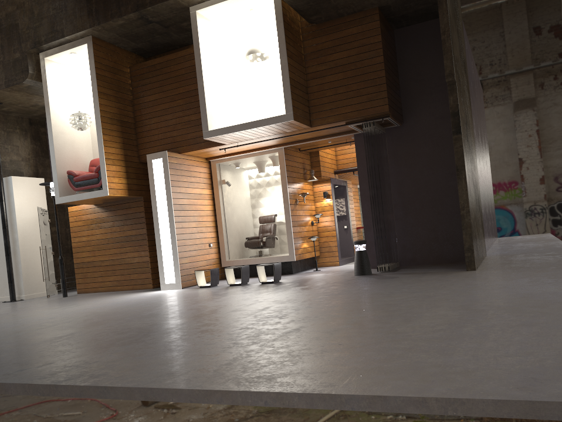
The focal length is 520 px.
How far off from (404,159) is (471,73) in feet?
15.6

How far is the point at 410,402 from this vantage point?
2700 millimetres

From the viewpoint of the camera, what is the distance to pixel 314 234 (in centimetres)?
1353

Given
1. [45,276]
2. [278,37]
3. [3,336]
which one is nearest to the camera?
[3,336]

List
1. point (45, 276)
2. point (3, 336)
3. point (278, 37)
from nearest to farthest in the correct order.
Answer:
1. point (3, 336)
2. point (278, 37)
3. point (45, 276)

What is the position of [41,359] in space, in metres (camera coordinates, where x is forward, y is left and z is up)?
(4.81, 2.26, -1.40)

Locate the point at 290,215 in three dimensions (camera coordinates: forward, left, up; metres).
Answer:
(12.27, -0.23, -0.10)

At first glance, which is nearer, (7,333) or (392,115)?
(7,333)

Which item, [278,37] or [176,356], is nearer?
[176,356]

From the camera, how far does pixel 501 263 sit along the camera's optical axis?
9651 millimetres

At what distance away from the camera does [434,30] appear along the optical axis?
1107cm

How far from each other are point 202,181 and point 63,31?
444 centimetres

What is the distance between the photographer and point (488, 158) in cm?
1925

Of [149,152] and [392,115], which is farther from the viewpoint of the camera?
[149,152]

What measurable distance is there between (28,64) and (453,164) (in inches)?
383

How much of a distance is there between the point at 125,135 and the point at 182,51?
2319mm

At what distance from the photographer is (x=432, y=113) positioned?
11080 millimetres

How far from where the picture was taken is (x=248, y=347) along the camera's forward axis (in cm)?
440

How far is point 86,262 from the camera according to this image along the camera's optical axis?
13209 millimetres

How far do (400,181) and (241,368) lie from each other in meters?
8.38

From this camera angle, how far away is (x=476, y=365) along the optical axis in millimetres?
3155

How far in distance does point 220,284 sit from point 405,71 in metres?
6.11

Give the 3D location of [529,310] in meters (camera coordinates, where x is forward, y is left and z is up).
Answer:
(4.74, -2.28, -0.91)
